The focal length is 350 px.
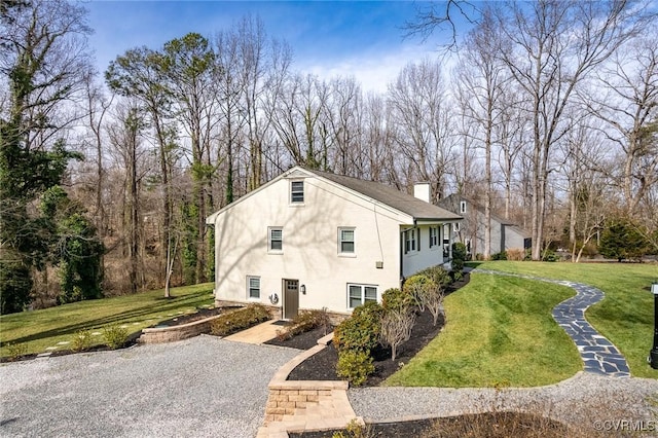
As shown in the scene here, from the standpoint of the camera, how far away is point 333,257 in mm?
14273

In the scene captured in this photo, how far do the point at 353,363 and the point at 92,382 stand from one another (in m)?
7.20

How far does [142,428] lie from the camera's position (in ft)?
23.7

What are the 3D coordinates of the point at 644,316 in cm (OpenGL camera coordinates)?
(1050, -324, -1176)

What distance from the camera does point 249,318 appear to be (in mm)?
14500

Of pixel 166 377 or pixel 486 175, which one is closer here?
pixel 166 377

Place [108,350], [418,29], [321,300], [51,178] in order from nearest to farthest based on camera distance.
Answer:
[418,29]
[108,350]
[321,300]
[51,178]

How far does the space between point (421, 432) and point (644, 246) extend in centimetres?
3138

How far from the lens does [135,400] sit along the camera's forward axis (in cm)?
842

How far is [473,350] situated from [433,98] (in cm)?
2691

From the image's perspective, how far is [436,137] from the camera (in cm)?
3259

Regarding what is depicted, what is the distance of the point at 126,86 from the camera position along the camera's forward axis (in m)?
25.3

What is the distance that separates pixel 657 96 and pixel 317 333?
26053 mm

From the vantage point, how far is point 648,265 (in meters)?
22.4

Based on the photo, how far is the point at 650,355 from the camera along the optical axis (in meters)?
8.25

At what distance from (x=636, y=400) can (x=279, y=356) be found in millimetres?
8599

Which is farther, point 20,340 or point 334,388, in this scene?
point 20,340

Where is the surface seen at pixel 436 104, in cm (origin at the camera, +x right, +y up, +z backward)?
(963, 1027, -3164)

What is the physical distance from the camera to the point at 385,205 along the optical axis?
13234 millimetres

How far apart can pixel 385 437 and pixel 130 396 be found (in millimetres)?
6586

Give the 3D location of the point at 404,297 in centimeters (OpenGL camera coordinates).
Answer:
(261, -271, -1217)

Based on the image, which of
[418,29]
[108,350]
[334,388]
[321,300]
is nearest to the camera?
[418,29]

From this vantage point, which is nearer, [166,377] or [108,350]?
[166,377]
